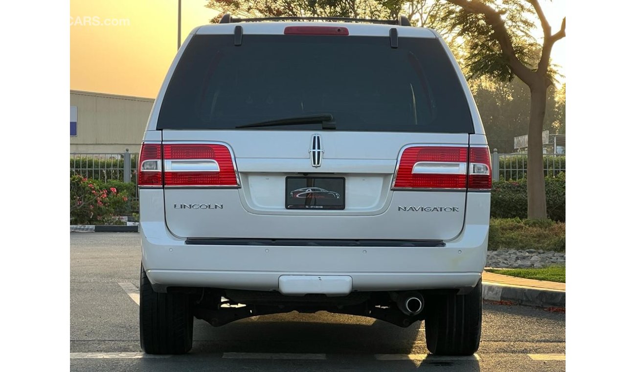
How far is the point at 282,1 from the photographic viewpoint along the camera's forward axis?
2805cm

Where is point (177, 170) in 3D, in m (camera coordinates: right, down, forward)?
(-0.73, -0.08, 4.62)

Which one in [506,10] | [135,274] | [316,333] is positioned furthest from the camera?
[506,10]

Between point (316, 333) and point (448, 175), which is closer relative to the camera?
point (448, 175)

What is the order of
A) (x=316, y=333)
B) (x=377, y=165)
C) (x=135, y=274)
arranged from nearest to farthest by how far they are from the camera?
(x=377, y=165) < (x=316, y=333) < (x=135, y=274)

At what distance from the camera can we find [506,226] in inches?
650

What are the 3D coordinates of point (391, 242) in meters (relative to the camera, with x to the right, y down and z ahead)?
(0.38, 0.29, 4.61)

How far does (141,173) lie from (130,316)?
2805mm

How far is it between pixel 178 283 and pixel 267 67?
4.13 feet

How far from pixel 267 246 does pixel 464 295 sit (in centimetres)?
138

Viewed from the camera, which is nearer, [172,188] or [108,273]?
[172,188]

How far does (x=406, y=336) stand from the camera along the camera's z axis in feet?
21.2

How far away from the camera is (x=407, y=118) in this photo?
4.73 metres

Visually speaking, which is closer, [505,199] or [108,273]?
[108,273]

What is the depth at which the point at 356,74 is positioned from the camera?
4.85 meters

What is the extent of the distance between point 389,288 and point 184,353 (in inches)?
62.3

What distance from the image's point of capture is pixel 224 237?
15.1 feet

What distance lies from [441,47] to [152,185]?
5.73ft

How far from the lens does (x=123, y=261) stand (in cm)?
1190

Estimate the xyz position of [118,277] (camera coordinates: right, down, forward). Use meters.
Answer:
(-2.23, 1.02, 9.90)

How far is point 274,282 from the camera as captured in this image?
15.0 ft

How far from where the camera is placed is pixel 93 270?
34.9 ft

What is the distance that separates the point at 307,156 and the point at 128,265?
7327mm
